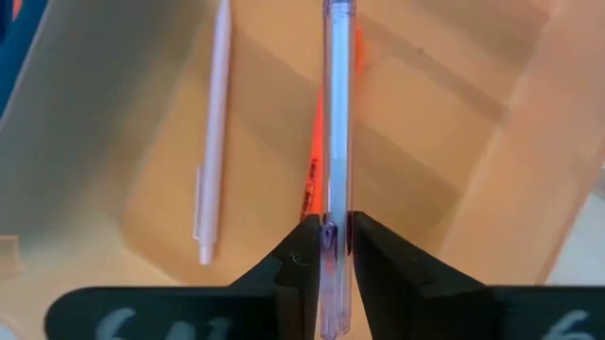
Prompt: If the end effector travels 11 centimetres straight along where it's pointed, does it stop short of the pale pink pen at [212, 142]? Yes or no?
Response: No

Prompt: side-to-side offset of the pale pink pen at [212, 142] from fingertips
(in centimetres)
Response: left: 6.0

